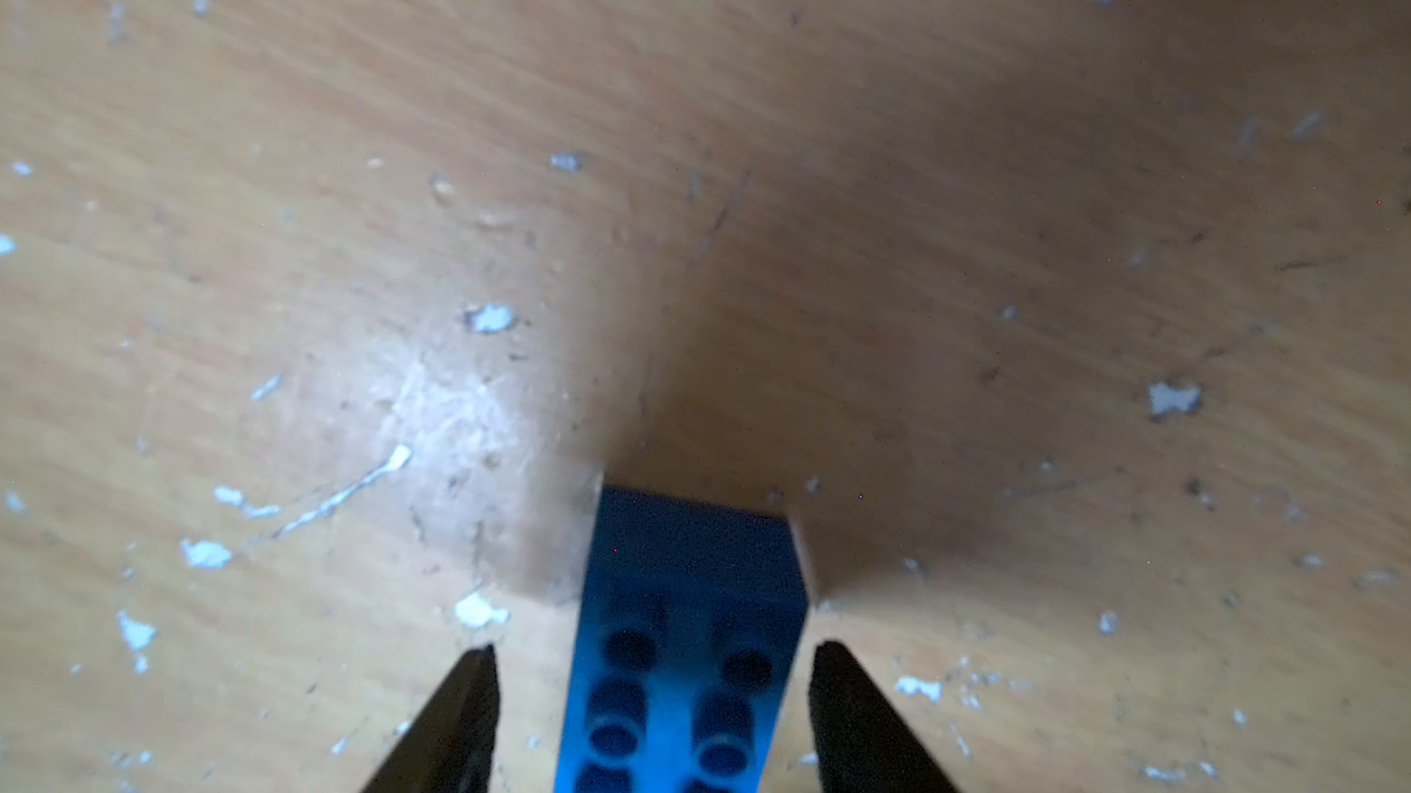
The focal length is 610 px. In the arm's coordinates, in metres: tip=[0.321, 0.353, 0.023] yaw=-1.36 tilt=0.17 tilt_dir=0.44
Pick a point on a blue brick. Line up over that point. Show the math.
Blue brick: pixel (696, 596)
Going straight down, the gripper lands at: (641, 680)
Offset right in the picture ≈ 0.007 m
Offset up in the picture ≈ 0.020 m
Picture right, in the arm's axes = (cos(yaw), sin(yaw)) = (cos(-1.36), sin(-1.36)) = (0.209, -0.978)
Picture up, in the arm's axes = (-sin(yaw), cos(yaw)) = (0.978, 0.209)
Move = offset right × picture right + offset up × picture up = 0.007 × (0.209, -0.978) + 0.020 × (0.978, 0.209) = (0.021, -0.003) m
Goal = tip + move = (0.321, 0.353) + (0.021, -0.003) = (0.342, 0.350) m
Distance to move = √(0.021² + (-0.003)²) = 0.021 m
Lined up to begin with (within 0.02 m)? 0.021 ≥ 0.02, so no
